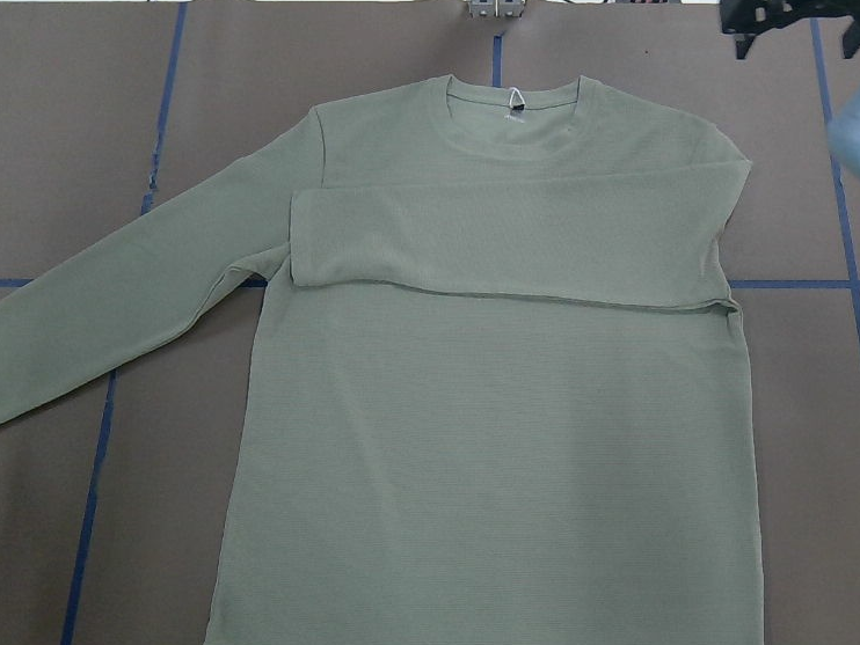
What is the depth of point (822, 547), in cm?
79.8
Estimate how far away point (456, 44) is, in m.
1.020
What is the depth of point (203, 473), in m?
0.821
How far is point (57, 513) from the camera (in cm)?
80.3
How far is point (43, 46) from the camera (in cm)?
101.9
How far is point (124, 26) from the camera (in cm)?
102.2
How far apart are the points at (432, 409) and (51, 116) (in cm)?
60.0
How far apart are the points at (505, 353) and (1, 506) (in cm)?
52.7
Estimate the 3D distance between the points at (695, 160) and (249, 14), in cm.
59.1
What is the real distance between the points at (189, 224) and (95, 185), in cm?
12.5
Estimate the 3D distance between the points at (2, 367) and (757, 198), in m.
0.849
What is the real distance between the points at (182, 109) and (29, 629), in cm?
60.3
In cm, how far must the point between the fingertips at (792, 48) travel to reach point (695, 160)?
26.1
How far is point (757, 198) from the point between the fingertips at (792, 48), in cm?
26.8
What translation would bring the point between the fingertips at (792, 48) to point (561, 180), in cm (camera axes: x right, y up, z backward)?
-18.1, -4.8, -25.7
